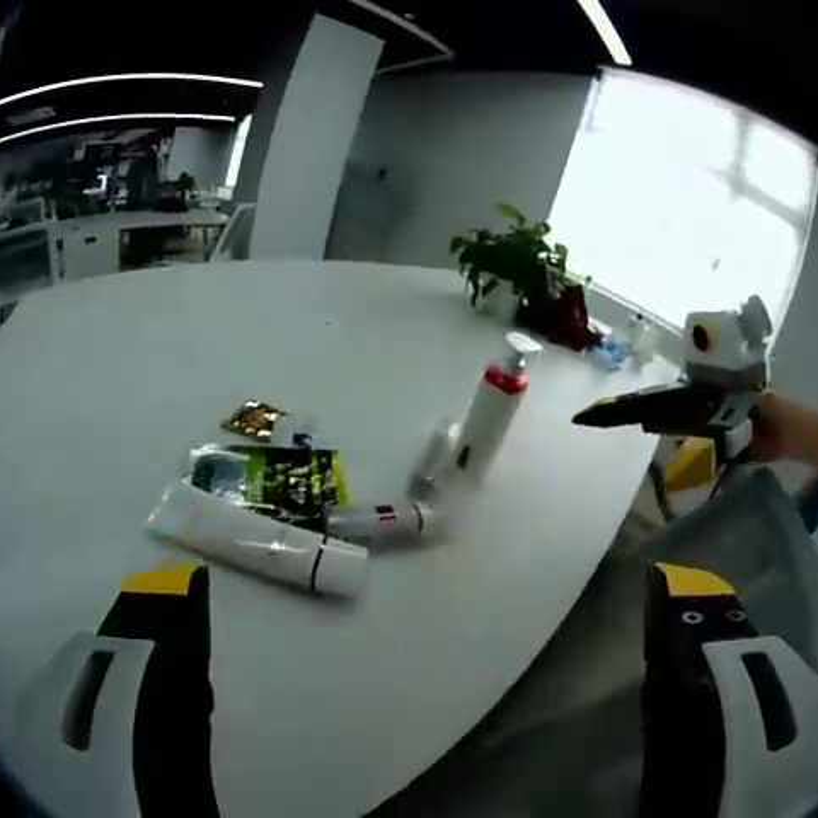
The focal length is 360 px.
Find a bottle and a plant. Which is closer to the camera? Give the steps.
Bottle: pixel (501, 387), depth: about 34.0 cm
Plant: pixel (517, 256), depth: about 95.8 cm
Depths: 34.0 < 95.8
Closer: bottle
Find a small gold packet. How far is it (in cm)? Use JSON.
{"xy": [256, 418], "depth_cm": 38.6}
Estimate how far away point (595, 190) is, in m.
1.995
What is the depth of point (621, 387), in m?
0.886
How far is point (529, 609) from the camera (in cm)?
27.2
